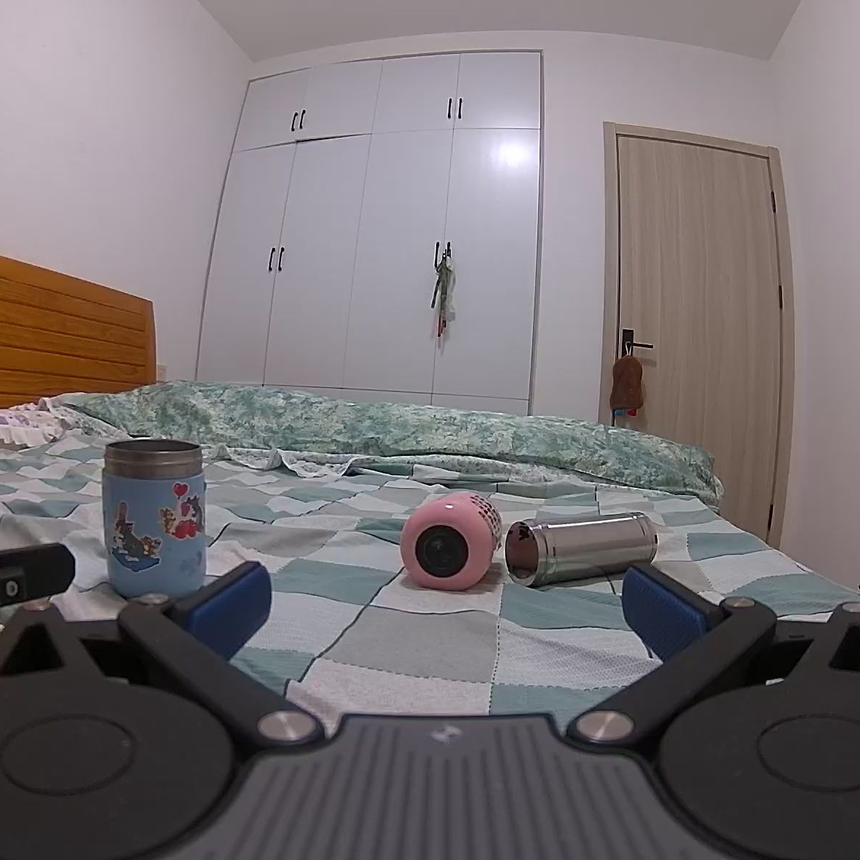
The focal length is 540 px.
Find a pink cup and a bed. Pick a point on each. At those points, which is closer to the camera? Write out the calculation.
Pink cup: pixel (451, 544), depth ≈ 44.0 cm
Bed: pixel (433, 664), depth ≈ 29.0 cm
Compare the depths: 29.0 < 44.0
Closer to the camera: bed
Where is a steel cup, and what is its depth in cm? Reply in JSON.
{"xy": [582, 545], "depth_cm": 48.6}
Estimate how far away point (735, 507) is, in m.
2.142
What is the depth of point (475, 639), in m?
0.326
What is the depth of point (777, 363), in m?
2.099
